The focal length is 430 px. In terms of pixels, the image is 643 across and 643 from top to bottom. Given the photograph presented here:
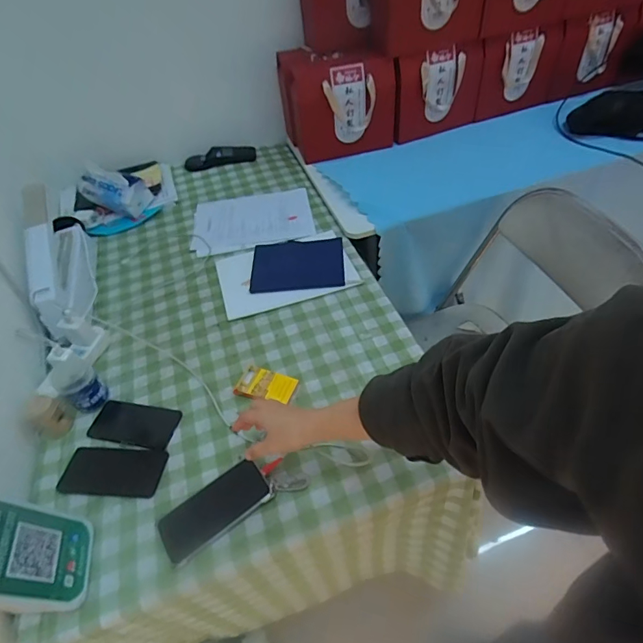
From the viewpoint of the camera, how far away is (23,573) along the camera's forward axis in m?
0.52

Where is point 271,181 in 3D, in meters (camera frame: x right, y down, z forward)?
(-0.142, -0.399, 1.219)

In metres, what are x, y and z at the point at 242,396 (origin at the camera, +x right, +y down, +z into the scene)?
(-0.136, 0.130, 0.751)

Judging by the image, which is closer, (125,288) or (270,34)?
(125,288)

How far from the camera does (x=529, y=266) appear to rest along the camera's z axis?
1152mm

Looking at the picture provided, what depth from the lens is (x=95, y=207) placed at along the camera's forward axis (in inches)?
45.82

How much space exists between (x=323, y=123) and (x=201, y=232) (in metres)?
0.45

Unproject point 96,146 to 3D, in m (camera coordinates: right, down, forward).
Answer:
(-0.767, -0.599, 1.482)

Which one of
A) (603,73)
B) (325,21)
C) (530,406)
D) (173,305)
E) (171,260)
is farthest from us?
(603,73)

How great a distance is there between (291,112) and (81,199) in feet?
2.00

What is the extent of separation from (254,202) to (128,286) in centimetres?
38.8

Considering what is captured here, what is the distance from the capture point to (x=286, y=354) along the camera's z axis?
81.0 cm

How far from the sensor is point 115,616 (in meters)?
0.56

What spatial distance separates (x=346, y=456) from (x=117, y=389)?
0.45m

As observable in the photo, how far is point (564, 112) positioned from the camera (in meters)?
1.32

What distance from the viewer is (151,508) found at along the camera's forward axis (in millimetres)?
639

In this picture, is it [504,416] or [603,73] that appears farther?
[603,73]

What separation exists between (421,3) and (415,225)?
1.858 feet

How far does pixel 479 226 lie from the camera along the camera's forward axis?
1.08 metres

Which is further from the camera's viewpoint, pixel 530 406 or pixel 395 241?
pixel 395 241

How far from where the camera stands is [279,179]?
1.22 metres

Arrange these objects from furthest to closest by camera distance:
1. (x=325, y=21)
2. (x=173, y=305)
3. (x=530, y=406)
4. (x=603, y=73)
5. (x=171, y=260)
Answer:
(x=603, y=73) > (x=325, y=21) > (x=171, y=260) > (x=173, y=305) > (x=530, y=406)

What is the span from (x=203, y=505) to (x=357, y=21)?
3.882 feet
